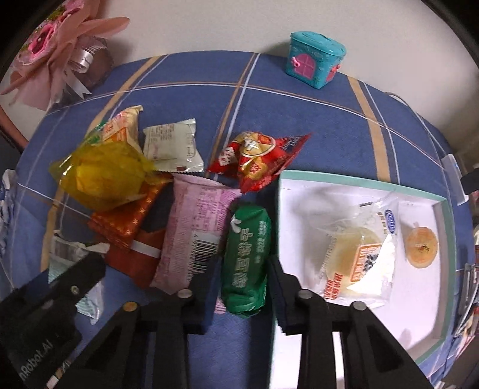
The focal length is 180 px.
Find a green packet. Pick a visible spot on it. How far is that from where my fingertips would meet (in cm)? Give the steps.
Where the fingertips would meet: at (244, 261), depth ≈ 12.9 cm
Green packet: at (248, 257), depth ≈ 11.5 cm
Ahead = object depth - fingertip depth = 11.5 - 12.9 = -1.4 cm
Right of the fingertips ≈ 0.3 cm
Down from the fingertips ≈ -0.7 cm
Total distance = √(ahead² + right² + down²) = √((-1.4)² + 0.3² + (-0.7)²) = 1.6 cm
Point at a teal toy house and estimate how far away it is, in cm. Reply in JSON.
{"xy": [314, 60], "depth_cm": 18.7}
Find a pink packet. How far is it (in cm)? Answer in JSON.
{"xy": [195, 230], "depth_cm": 12.7}
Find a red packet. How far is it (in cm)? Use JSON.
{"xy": [257, 162], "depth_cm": 13.2}
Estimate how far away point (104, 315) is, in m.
0.13
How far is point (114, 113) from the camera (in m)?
0.21
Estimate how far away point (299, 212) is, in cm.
16.4
